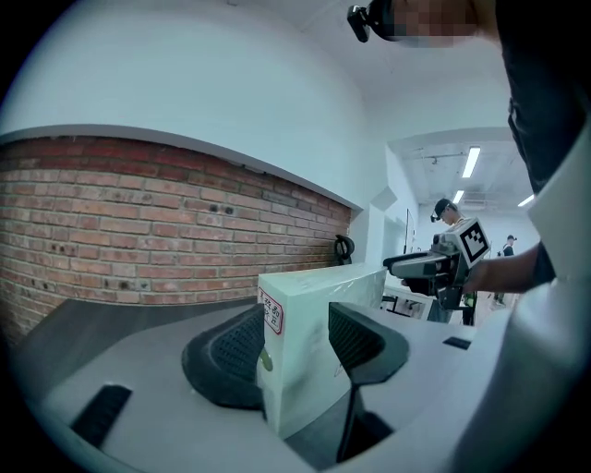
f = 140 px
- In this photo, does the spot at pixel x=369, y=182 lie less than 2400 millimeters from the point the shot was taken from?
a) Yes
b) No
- a) Yes
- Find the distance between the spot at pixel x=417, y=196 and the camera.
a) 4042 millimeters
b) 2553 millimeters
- a) 4042 millimeters
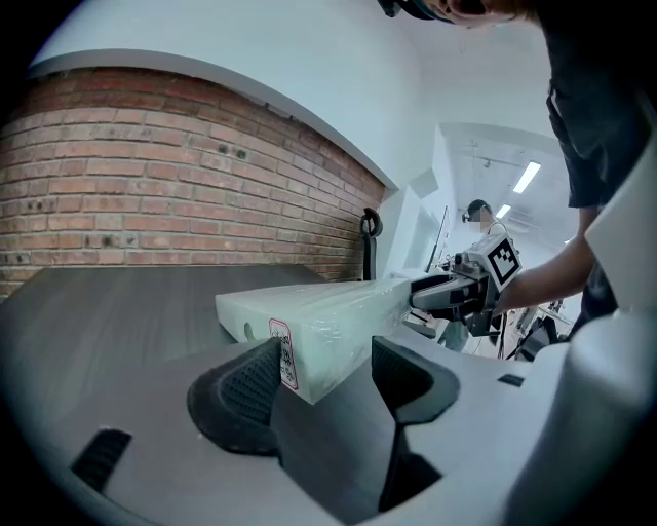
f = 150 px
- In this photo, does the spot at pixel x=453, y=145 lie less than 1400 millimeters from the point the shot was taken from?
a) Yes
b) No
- b) No
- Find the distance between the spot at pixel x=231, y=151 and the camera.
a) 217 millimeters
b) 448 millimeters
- b) 448 millimeters
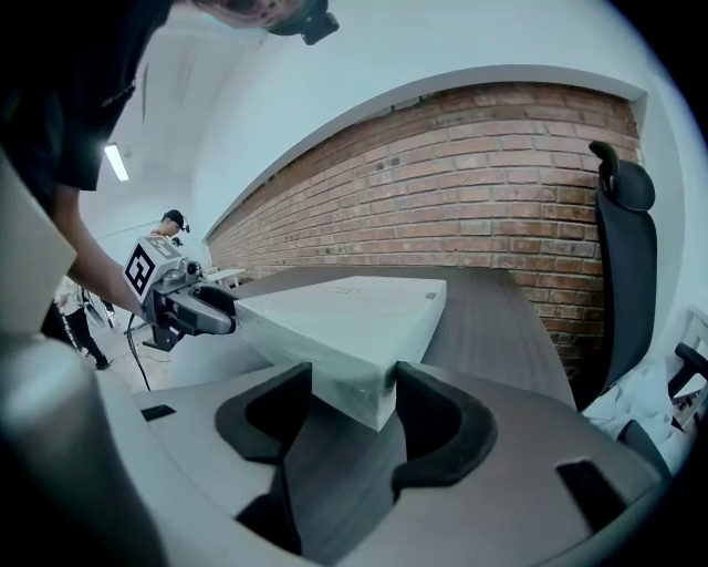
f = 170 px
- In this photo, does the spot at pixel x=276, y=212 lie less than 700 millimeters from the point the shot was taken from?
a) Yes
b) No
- b) No
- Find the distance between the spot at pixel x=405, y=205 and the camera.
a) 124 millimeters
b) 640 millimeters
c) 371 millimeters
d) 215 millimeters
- b) 640 millimeters
